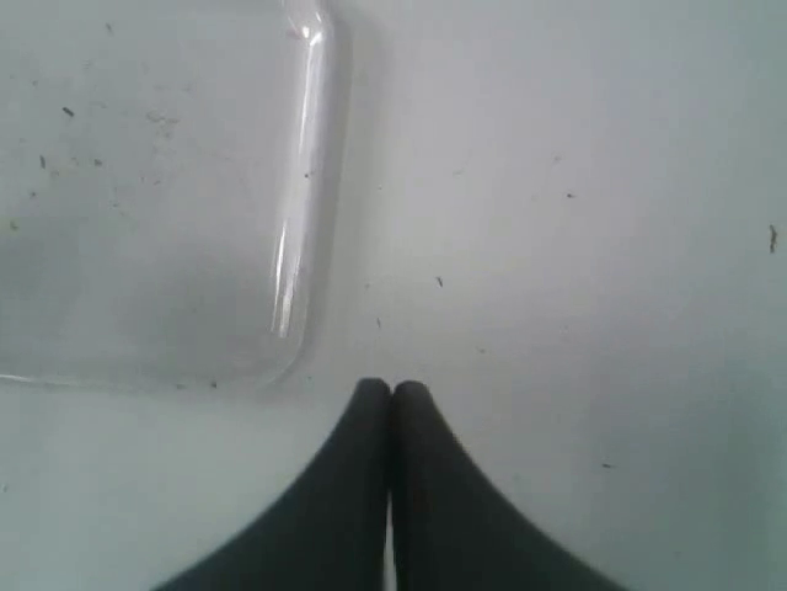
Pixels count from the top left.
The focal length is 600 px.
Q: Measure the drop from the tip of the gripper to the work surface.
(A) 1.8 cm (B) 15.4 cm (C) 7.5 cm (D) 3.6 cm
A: (B)
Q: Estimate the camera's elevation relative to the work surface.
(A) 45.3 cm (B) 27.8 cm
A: (B)
